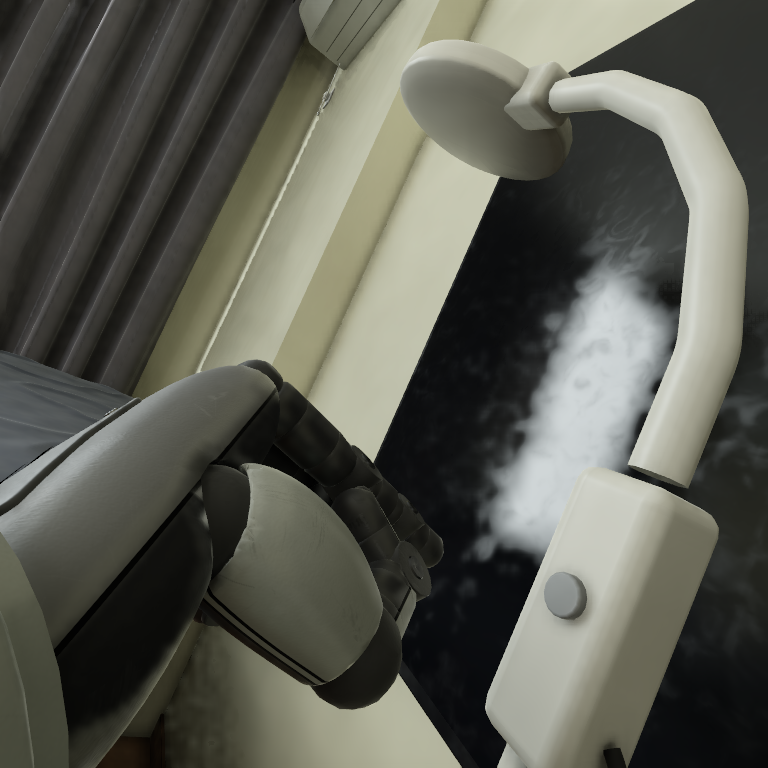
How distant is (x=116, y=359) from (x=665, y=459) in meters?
2.455

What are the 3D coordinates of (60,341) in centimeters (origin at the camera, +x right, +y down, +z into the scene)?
(-150.1, -19.7, 220.3)

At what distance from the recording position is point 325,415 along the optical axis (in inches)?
46.31

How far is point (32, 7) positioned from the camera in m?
2.016

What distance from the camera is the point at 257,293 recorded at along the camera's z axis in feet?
6.278

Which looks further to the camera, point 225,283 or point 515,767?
point 225,283

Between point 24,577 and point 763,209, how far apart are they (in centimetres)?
53.6

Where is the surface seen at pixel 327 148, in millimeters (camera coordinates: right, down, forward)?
(-226, -942, 1899)

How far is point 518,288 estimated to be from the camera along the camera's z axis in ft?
2.106

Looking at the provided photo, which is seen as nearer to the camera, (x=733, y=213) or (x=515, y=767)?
(x=515, y=767)

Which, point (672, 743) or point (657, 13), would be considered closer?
point (672, 743)

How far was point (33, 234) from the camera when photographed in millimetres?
2047

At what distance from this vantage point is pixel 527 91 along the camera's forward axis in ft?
1.186

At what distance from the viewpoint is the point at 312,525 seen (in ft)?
0.255

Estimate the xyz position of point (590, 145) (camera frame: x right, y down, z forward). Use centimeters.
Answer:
(27.6, -31.9, 63.5)

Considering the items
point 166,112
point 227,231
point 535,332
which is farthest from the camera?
point 227,231

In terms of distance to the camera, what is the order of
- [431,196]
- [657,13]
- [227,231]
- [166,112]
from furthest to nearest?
[227,231]
[166,112]
[431,196]
[657,13]

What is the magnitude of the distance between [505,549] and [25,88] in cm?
256.5

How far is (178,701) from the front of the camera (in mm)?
1234

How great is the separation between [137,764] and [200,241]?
202.8 cm

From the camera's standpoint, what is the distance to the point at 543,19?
1041 millimetres

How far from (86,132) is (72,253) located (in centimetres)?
55.0

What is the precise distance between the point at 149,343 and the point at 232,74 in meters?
1.395
